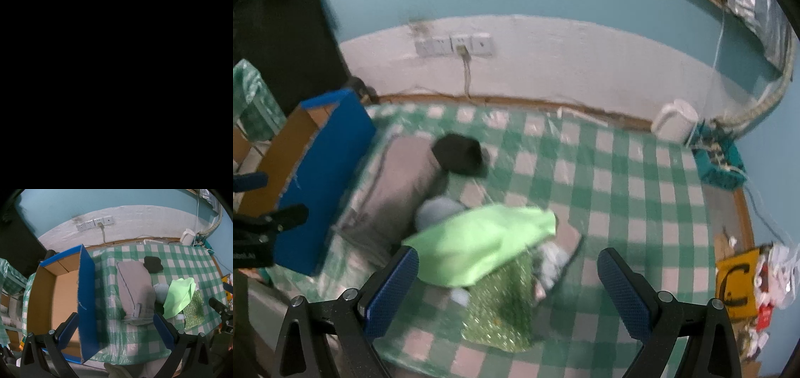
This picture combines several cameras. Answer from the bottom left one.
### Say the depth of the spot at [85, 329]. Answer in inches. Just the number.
6.4

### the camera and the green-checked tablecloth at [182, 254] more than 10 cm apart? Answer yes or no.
Yes.

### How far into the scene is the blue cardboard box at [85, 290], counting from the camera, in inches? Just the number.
8.1

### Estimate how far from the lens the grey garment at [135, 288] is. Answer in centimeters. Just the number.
25.6

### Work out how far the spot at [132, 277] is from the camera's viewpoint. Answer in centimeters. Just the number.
26.9

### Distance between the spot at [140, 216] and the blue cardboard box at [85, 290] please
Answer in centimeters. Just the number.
74.2

